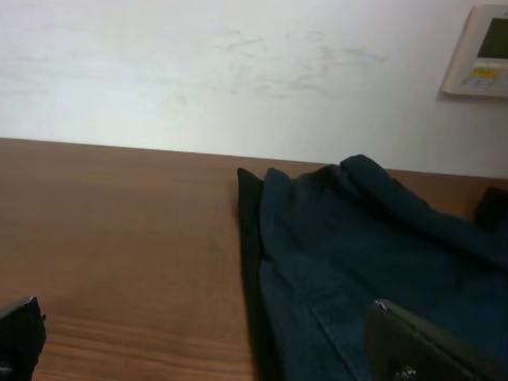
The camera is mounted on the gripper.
Distance from the jaw tips to the navy cloth near (362,247) along the approach axis?
0.256 meters.

How far to the side of the end effector does the navy cloth near (362,247) lie?
Right 0.179 meters.

